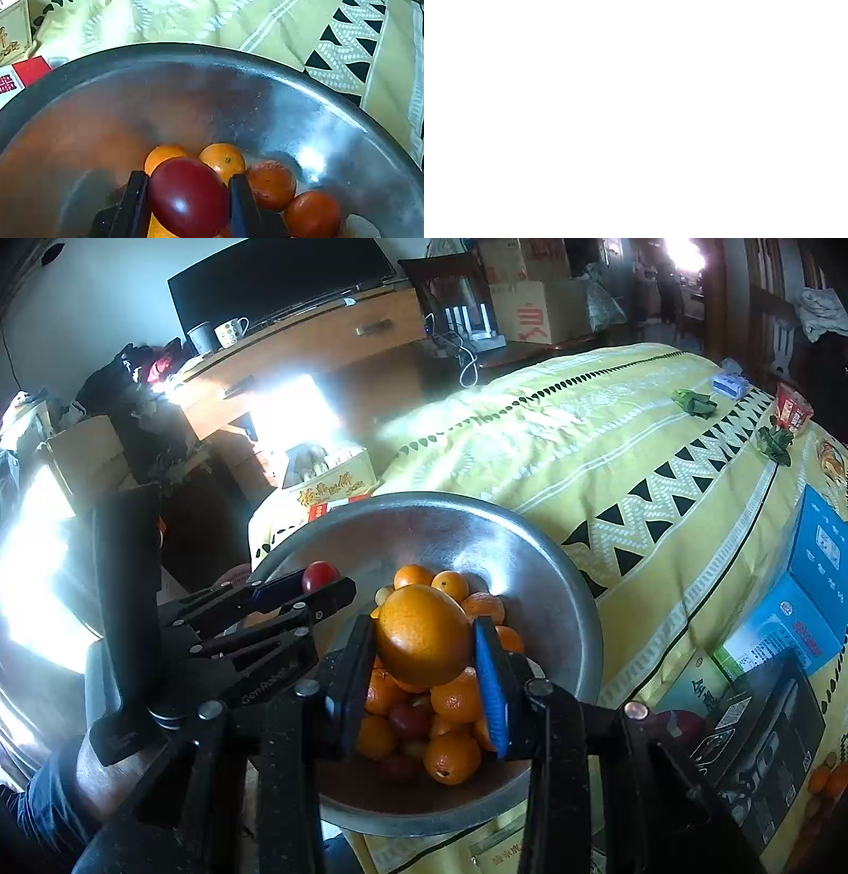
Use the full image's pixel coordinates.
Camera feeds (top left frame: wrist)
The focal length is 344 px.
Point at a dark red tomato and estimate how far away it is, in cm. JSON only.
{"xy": [189, 197], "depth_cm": 10.1}
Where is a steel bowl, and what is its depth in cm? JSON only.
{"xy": [306, 116], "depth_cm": 25.5}
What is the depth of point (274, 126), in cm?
26.2
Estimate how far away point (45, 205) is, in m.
0.169
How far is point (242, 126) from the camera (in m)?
0.262
